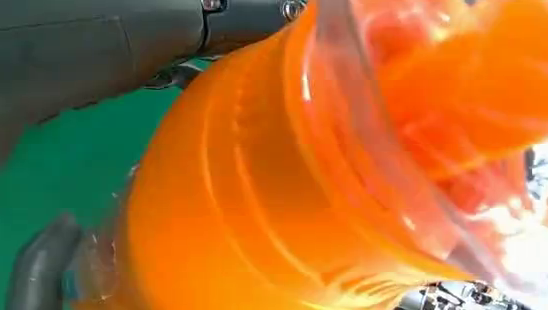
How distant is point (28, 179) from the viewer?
0.330 metres

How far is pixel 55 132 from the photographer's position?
0.343 m

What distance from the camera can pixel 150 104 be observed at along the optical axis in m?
0.430

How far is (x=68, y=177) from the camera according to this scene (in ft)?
1.188

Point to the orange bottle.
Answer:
[272, 226]

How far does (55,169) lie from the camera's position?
0.350m

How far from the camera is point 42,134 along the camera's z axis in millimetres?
333
